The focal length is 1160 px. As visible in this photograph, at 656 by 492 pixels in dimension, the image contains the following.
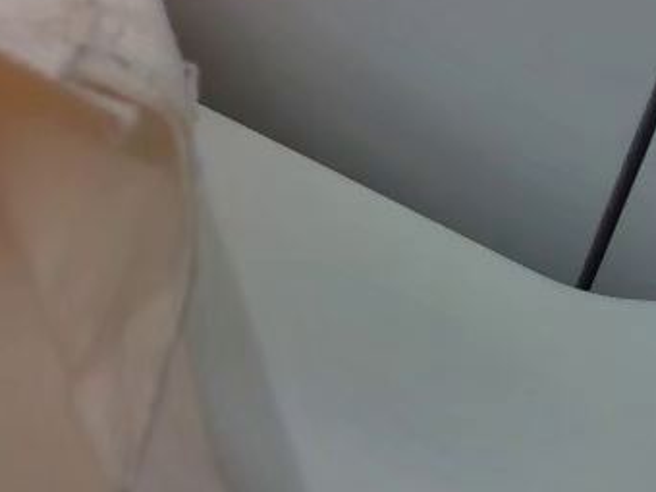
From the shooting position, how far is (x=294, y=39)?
36.3 centimetres

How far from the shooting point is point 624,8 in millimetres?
286

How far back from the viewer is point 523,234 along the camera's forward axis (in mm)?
356

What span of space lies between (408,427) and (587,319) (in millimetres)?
64

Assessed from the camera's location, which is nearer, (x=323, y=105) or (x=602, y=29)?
(x=602, y=29)

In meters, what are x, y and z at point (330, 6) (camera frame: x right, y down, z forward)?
(0.001, -0.071, 0.345)

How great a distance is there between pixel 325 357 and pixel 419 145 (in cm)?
9.2

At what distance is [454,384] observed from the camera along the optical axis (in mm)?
293

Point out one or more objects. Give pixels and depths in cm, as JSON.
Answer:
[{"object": "table", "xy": [531, 483], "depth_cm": 27.5}]

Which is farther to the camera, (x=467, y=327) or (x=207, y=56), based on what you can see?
(x=207, y=56)

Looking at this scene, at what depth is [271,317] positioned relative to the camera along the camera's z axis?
11.88 inches

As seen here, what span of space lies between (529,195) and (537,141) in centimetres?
2.1

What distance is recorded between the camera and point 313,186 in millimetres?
339

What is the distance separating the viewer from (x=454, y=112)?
0.34m

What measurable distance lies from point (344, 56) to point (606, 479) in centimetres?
15.0

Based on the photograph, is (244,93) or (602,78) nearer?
(602,78)

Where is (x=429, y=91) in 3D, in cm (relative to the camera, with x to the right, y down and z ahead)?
(3.0, -4.5, 34.3)

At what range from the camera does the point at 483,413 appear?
0.29 metres
